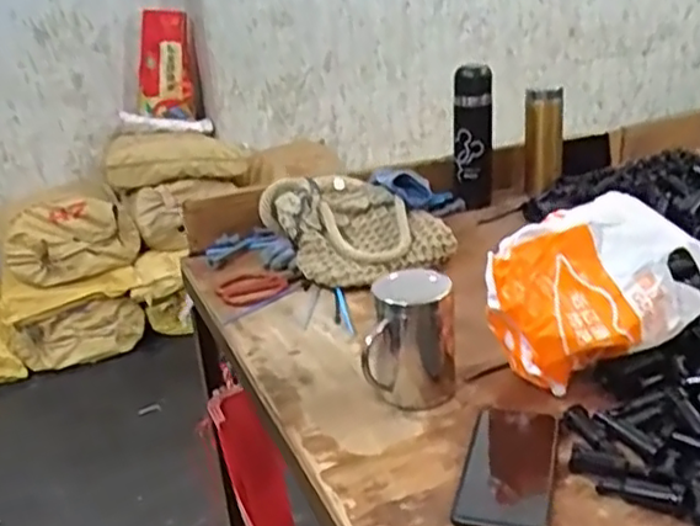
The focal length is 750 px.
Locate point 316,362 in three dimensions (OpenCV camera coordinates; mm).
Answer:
(-37, 111, 827)

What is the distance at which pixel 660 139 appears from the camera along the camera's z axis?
54.86 inches

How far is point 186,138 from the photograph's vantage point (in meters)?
2.393

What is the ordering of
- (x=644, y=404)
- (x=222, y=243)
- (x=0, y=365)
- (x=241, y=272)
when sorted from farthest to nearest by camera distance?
(x=0, y=365) > (x=222, y=243) > (x=241, y=272) > (x=644, y=404)

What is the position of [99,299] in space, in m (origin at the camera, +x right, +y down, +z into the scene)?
(-0.760, 0.112, 2.253)

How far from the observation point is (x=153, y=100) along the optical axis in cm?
250.8

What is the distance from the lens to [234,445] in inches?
44.46

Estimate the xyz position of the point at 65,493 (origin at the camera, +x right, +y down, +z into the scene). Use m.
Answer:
(-0.707, 0.572, 1.843)

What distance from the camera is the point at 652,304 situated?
67.9 cm

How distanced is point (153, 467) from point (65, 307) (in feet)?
2.264

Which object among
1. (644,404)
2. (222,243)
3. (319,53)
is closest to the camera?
(644,404)

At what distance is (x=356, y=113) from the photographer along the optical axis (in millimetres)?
2701

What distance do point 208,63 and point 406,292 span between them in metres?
2.024

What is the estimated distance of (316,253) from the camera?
1.010 metres

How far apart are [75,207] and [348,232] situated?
4.373 ft

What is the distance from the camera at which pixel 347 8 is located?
8.457ft

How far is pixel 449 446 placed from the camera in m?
0.671

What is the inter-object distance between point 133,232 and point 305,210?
48.53 inches

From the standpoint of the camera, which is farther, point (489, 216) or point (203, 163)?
point (203, 163)

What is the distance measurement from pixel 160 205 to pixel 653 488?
183.8 centimetres

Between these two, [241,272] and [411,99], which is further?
[411,99]

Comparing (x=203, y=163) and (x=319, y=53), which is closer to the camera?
(x=203, y=163)

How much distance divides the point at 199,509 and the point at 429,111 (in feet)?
5.631
